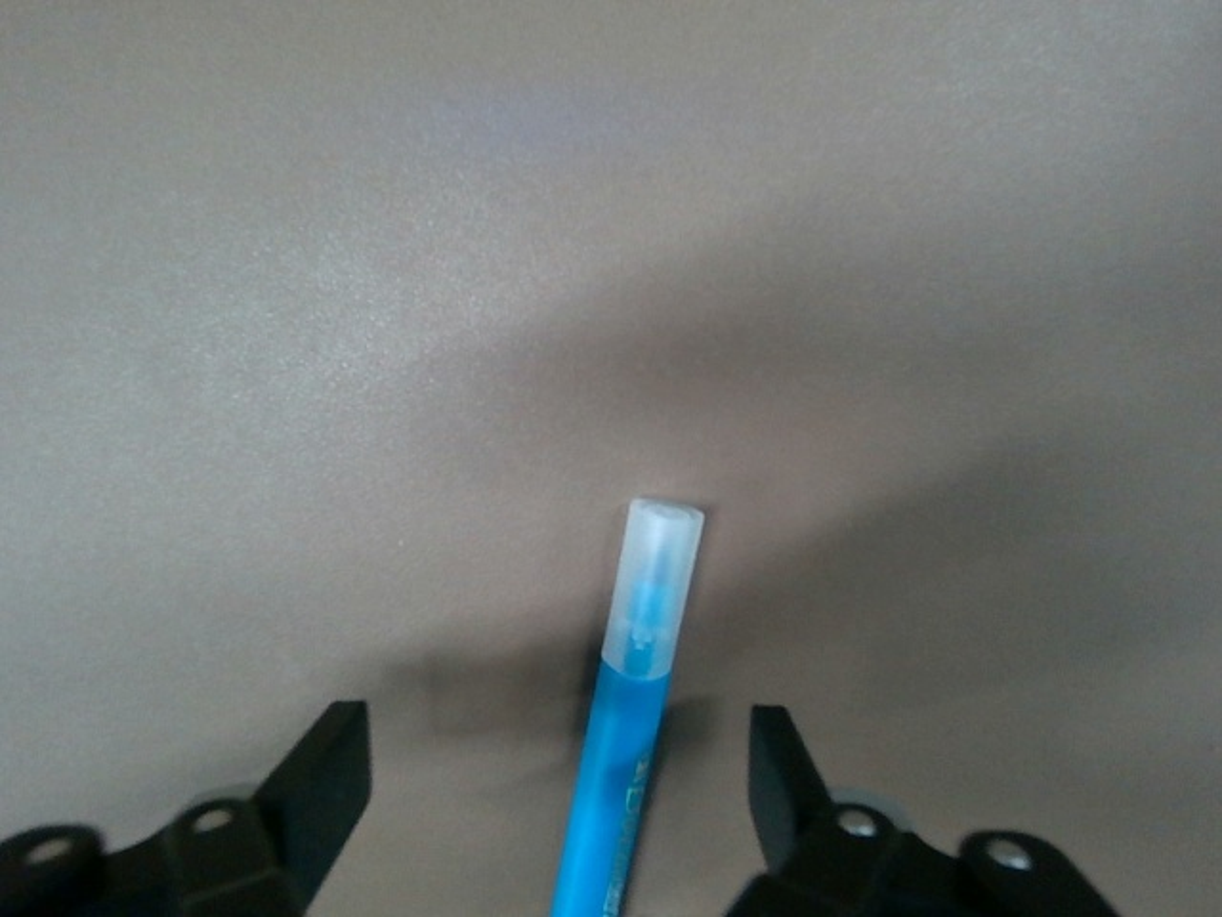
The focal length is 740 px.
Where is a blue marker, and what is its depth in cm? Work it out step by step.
Pixel: (636, 726)
Edge pixels: (591, 705), (662, 720)
Apparent size = sqrt((662 - 591)^2 + (720 - 705)^2) = 73 px
Physical size: about 1.6 cm
Depth = focal length * physical size / apparent size = 740 * 1.6 / 73 = 16.2 cm
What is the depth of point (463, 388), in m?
0.16
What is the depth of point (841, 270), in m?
0.15
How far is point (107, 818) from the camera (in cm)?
17.6
